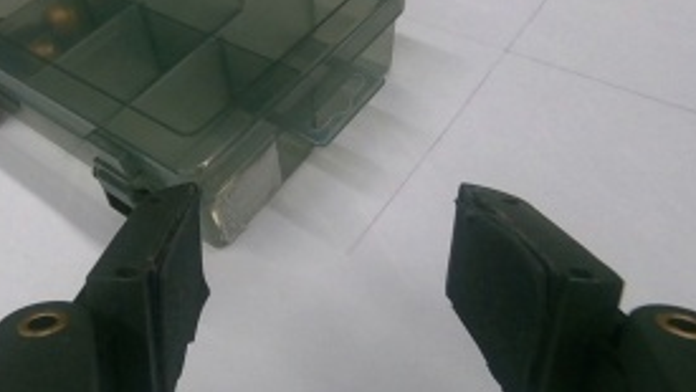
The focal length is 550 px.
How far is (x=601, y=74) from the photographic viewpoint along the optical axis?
26.4cm

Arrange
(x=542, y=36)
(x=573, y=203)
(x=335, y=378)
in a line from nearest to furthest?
(x=335, y=378) → (x=573, y=203) → (x=542, y=36)

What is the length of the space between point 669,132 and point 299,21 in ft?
0.543

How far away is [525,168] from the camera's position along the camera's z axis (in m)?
0.231

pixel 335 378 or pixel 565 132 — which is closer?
pixel 335 378

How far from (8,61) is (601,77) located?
0.255 meters

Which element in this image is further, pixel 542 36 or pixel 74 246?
pixel 542 36

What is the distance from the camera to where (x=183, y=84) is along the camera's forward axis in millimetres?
215

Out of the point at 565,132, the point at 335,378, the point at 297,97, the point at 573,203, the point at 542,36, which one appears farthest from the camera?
the point at 542,36

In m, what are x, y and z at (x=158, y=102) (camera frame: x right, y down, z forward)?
(-0.074, -0.036, 0.207)

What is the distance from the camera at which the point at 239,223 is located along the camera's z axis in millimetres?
207

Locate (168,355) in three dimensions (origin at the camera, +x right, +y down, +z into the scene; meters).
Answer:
(-0.026, 0.023, 0.077)

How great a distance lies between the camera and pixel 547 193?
0.224 m

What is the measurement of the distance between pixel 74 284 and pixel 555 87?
222 millimetres

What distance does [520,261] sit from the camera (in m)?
0.086

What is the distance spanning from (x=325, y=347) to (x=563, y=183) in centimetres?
11.5

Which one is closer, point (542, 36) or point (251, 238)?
point (251, 238)

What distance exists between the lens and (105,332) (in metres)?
0.072

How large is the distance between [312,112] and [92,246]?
10.2 centimetres

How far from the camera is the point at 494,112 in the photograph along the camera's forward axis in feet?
0.822

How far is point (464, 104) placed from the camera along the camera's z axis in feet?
0.832

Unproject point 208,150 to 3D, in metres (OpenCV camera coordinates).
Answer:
(-0.046, -0.015, 0.177)
